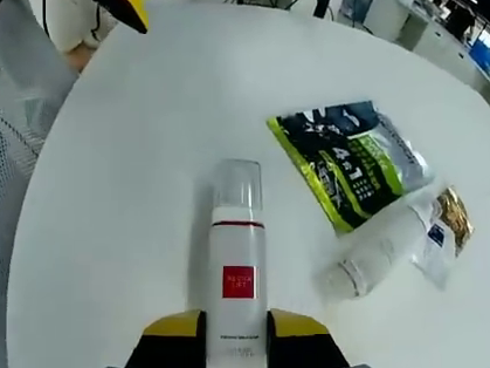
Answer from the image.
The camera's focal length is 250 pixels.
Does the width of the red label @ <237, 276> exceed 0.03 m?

No.

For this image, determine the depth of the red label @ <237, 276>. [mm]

109 mm.

